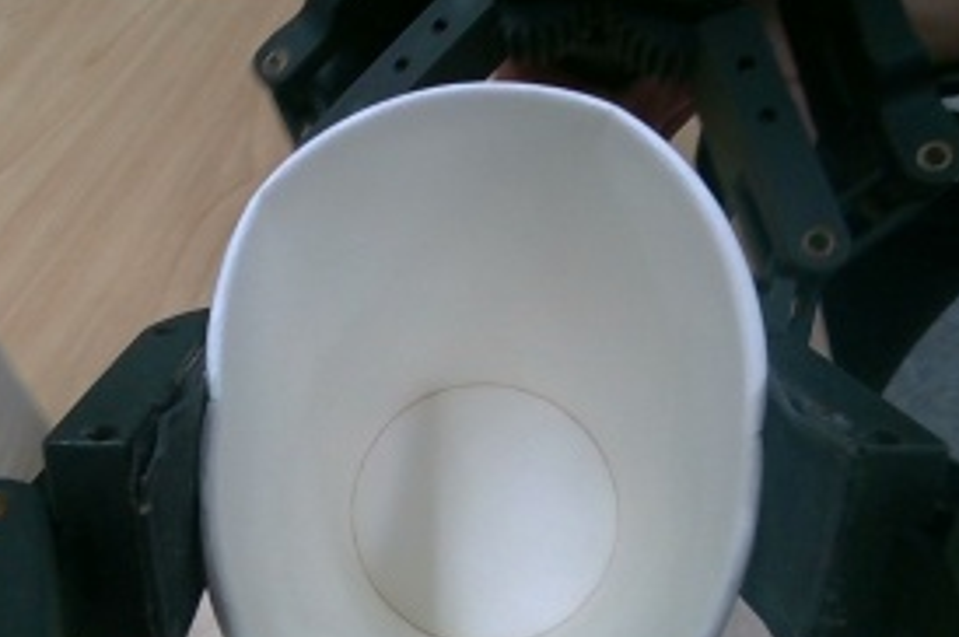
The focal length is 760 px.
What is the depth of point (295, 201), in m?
0.099
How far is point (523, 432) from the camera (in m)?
0.137
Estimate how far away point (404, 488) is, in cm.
13.7
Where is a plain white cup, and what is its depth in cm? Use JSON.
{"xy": [488, 330], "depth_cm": 13.2}
